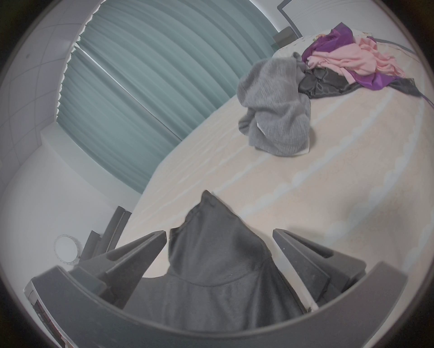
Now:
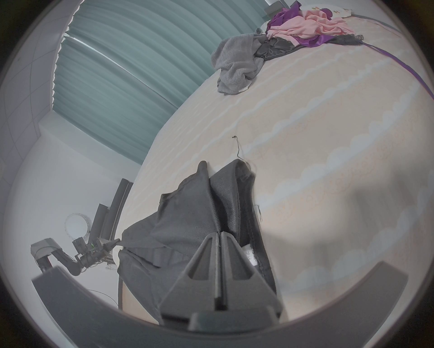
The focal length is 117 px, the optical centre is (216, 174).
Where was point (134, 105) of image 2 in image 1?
[137, 132]
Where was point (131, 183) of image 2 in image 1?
[128, 212]
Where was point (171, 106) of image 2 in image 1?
[175, 137]
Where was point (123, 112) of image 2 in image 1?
[125, 138]
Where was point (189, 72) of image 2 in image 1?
[196, 103]
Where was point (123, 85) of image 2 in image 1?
[127, 110]
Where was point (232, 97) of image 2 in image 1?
[280, 163]
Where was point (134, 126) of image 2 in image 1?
[135, 154]
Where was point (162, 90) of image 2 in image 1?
[166, 119]
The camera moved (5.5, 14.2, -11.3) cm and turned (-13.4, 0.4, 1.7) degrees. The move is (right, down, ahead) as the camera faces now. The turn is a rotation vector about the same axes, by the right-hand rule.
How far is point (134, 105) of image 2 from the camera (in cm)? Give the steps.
Same point in image 1: (137, 132)
Lens distortion: too large to triangulate
Depth ≈ 130.2 cm
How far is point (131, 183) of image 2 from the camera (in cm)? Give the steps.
Same point in image 1: (128, 212)
Lens distortion: too large to triangulate
Depth ≈ 205.8 cm
